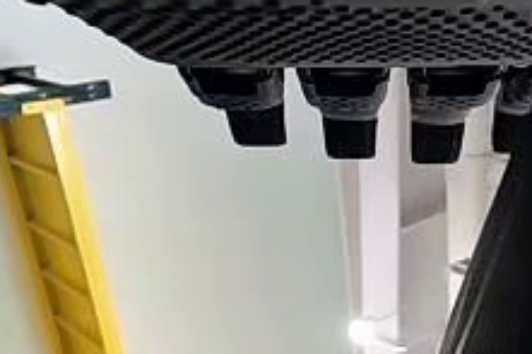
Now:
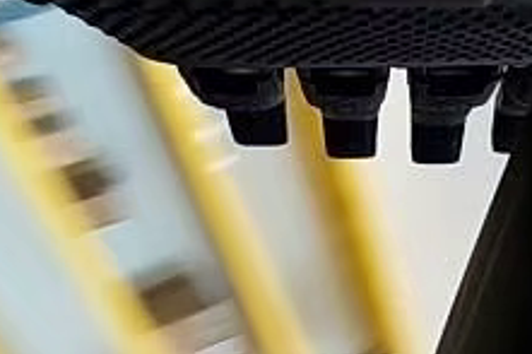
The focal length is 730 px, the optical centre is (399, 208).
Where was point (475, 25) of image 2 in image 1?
on the gripper
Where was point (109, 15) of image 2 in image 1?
on the gripper
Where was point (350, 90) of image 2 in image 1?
on the gripper
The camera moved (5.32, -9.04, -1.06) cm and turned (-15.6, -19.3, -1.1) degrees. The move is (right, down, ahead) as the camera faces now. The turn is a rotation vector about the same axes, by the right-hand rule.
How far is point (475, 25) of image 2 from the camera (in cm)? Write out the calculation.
Match in image 1: it moves with the camera, so can't triangulate
Depth by eye ~ 8.3 cm
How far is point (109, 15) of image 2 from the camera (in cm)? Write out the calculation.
Match in image 1: it moves with the camera, so can't triangulate
Depth by eye ~ 8.2 cm
